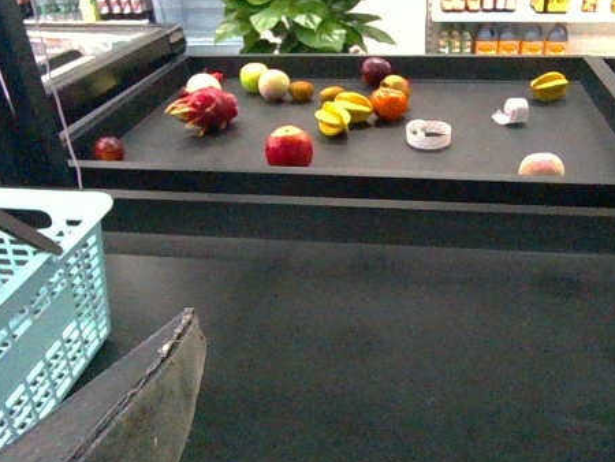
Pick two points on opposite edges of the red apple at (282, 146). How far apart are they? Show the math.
Physical size: about 8.8 cm
Opposite edges: (265, 146), (312, 146)
Size in the image = 312 - 265 = 47 px
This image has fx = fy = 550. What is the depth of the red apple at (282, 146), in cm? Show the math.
Depth = focal length * physical size / size in the image = 550 * 8.8 / 47 = 103.0 cm
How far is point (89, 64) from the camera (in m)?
1.252
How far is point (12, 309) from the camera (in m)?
0.458
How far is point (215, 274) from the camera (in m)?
0.792
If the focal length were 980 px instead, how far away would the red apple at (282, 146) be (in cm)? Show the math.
Depth = focal length * physical size / size in the image = 980 * 8.8 / 47 = 183.5 cm
